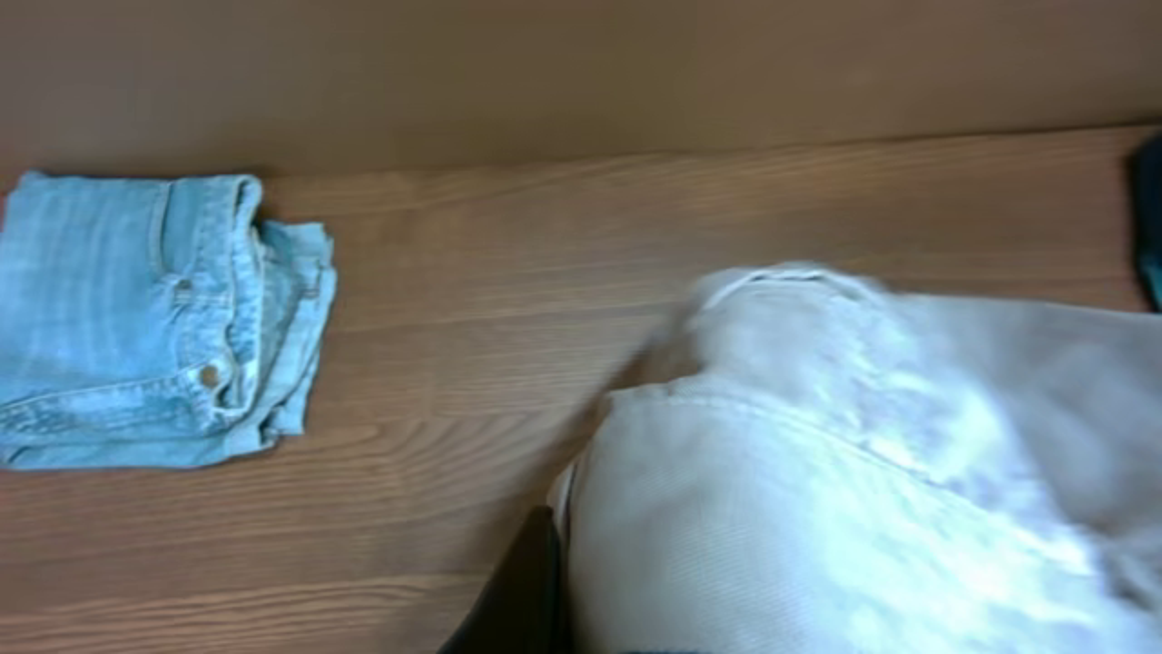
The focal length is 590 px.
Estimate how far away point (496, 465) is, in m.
0.496
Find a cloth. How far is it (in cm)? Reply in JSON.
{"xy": [167, 298], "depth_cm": 48.9}
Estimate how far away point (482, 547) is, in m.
0.475
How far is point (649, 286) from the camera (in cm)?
55.4
